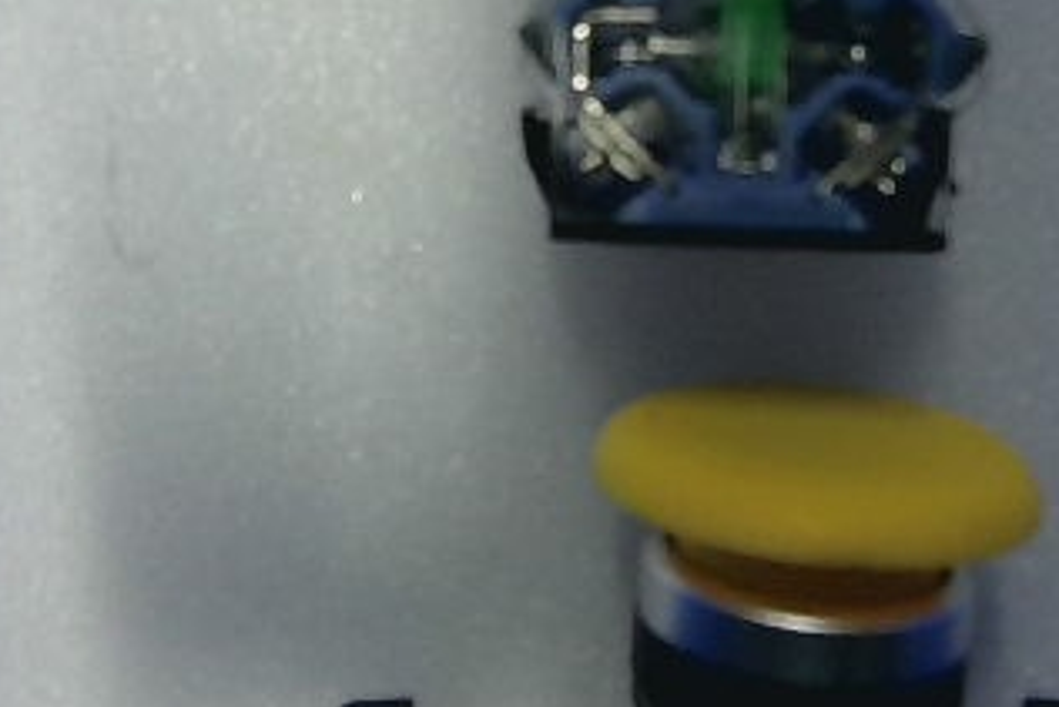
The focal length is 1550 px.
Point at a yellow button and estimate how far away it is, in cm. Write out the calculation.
Location: (785, 477)
Endpoints: (596, 462), (1038, 493)
Size in the image = √((1038 − 596)² + (493 − 462)²) = 443 px
Physical size ≈ 3.8 cm
Distance = focal length × physical size / size in the image = 1550 × 3.8 / 443 = 13.3 cm
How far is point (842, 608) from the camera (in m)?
0.13
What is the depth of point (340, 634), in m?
0.16
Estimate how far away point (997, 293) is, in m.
0.15
